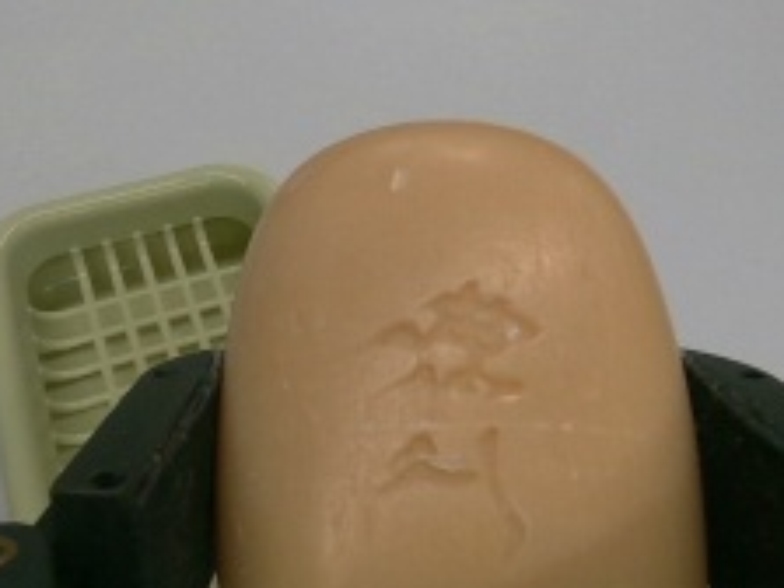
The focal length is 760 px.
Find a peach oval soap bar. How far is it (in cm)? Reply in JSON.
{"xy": [463, 575], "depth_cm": 7.2}
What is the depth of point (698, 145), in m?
0.282
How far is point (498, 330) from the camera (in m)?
0.079
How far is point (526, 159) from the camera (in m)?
0.089
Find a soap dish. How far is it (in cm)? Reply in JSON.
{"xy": [106, 267], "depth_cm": 21.3}
